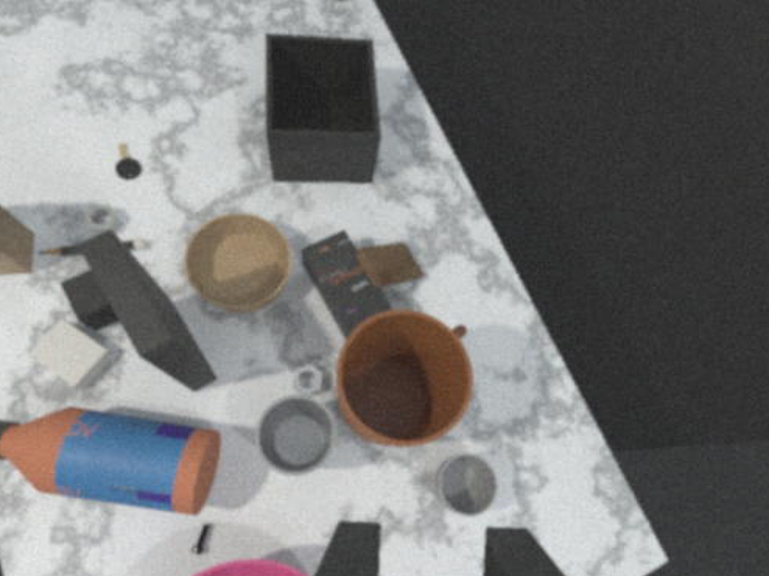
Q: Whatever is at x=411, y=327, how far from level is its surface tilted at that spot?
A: 87 deg.
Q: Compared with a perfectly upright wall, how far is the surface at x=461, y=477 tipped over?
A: 90 deg.
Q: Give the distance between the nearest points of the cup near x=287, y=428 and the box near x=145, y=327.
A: 0.063 m.
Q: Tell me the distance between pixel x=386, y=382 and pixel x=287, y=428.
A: 0.102 m.
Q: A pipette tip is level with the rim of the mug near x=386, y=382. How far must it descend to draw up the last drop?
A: 0.118 m.
